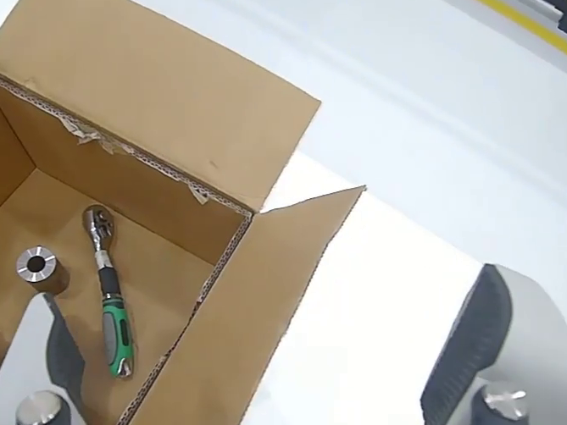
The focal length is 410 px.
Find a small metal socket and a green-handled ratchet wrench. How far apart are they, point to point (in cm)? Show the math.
Small metal socket: pixel (41, 271), depth ≈ 40.7 cm
Green-handled ratchet wrench: pixel (112, 303), depth ≈ 42.3 cm
Difference in the image plane ≈ 7.4 cm
Depth difference = 42.3 - 40.7 = 1.6 cm
Distance = √(difference in the image plane² + depth difference²) = √(7.4² + 1.6²) = 7.6 cm
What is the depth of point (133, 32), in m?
0.366
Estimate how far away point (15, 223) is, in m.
0.462
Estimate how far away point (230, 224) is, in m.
0.376
